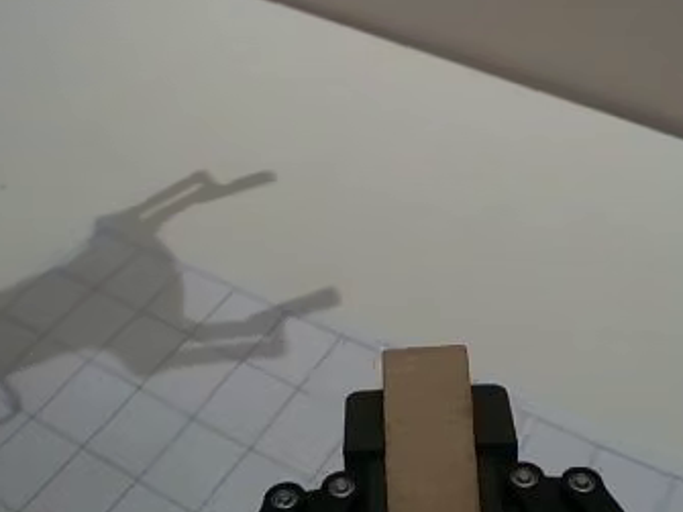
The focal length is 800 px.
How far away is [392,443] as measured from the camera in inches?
5.92

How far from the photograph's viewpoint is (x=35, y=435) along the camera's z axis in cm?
29.1

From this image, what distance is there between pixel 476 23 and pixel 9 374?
276mm

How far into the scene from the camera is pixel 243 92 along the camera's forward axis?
16.13 inches

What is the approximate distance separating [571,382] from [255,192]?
0.526 ft

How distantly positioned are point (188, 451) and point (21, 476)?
0.183 feet

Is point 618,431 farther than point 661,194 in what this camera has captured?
No

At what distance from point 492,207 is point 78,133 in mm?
204

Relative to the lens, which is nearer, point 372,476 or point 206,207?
point 372,476

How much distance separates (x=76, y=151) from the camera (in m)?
0.388

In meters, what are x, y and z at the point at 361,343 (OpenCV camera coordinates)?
(0.008, 0.032, 0.301)

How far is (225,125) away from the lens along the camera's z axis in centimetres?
39.4

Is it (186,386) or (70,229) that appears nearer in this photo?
(186,386)

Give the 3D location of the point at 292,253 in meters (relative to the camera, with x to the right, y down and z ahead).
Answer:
(-0.019, -0.001, 0.334)

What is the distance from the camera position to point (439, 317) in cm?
30.7

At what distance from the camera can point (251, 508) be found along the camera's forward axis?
26.3cm

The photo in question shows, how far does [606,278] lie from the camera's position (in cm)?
31.2
